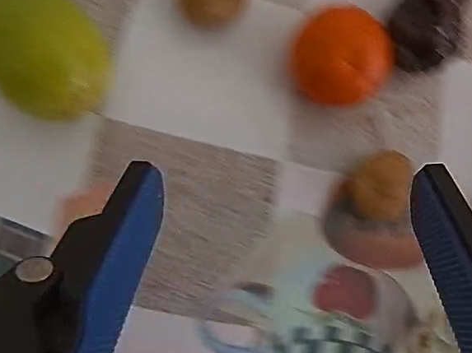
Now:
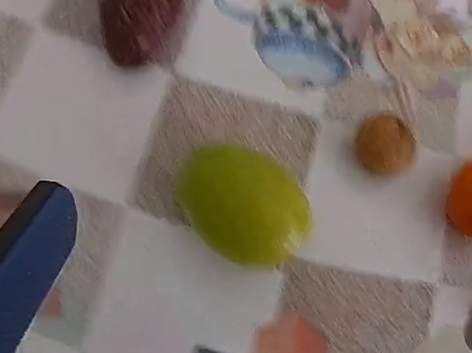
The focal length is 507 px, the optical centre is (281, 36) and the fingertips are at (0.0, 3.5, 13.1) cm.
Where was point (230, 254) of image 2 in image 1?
[26, 109]
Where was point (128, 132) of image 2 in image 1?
out of view
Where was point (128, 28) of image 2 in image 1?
out of view
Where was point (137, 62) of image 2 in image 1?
out of view
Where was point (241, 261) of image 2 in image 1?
[39, 116]
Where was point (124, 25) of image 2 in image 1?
out of view
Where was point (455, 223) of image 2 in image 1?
[303, 86]
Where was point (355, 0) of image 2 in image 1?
out of view
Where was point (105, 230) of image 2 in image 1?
out of view
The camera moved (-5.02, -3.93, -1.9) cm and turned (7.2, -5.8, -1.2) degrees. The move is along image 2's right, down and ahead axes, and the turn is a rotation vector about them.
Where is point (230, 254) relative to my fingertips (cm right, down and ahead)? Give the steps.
In image 1: (26, 109)
Lens distortion: too large to triangulate
Depth ~ 16.3 cm
Right of the camera ~ -1.8 cm
Down from the camera ~ 7.5 cm
From the fingertips = (right, down, depth) - fingertips = (-1.8, 7.5, 16.3) - (0.0, 3.5, 13.1) = (-1.8, 4.0, 3.2) cm
Would the fingertips close on that exact spot? no
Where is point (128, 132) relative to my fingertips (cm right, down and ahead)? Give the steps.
In image 1: out of view, so can't triangulate
Depth ~ 19.9 cm
Right of the camera ~ -6.3 cm
Down from the camera ~ 3.9 cm
From the fingertips = (right, down, depth) - fingertips = (-6.3, 3.9, 19.9) - (0.0, 3.5, 13.1) = (-6.3, 0.4, 6.8) cm
Would the fingertips close on that exact spot? no
